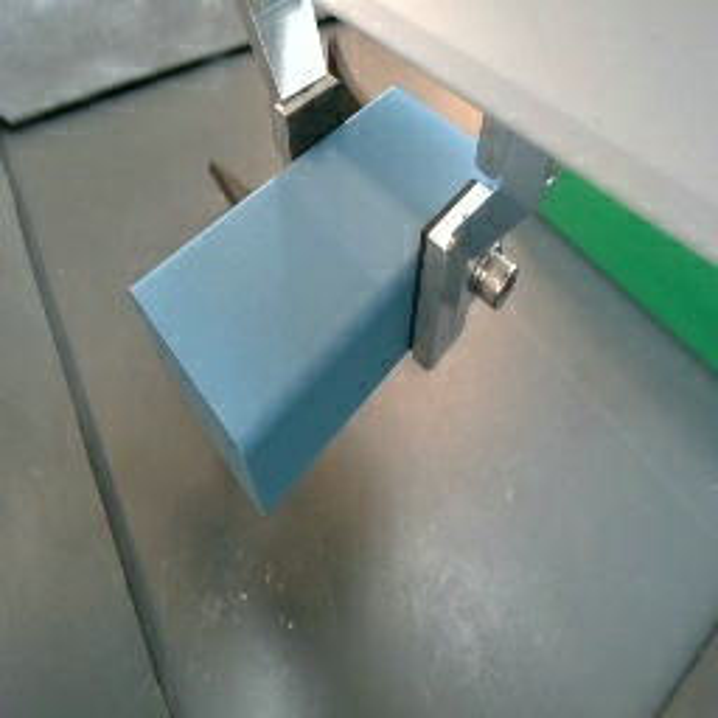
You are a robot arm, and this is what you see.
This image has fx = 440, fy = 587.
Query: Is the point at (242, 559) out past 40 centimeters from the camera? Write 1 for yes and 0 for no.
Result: 0
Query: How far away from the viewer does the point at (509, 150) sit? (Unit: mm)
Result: 103
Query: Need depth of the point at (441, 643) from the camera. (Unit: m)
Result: 0.194
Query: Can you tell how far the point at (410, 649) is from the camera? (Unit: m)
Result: 0.193
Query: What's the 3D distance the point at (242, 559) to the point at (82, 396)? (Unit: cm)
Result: 12.3
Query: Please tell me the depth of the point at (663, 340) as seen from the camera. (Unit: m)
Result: 0.283
